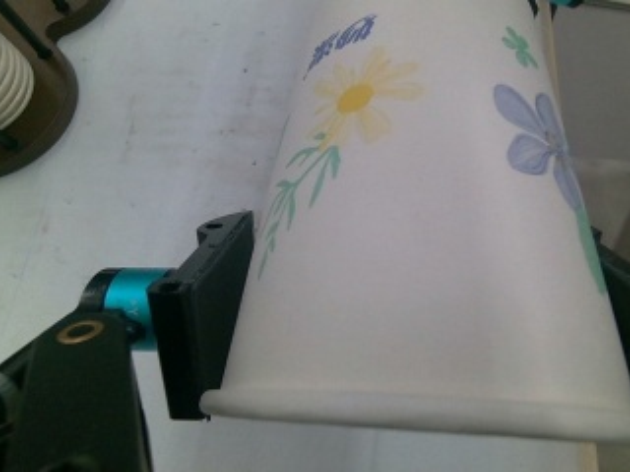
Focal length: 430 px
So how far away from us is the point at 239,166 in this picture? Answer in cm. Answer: 26.0 centimetres
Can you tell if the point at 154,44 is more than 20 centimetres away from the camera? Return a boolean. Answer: True
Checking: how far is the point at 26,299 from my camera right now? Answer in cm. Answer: 24.1 centimetres
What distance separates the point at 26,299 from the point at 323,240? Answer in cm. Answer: 23.4 centimetres
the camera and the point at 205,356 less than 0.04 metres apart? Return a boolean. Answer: False
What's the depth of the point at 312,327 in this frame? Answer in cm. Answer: 6.3 centimetres
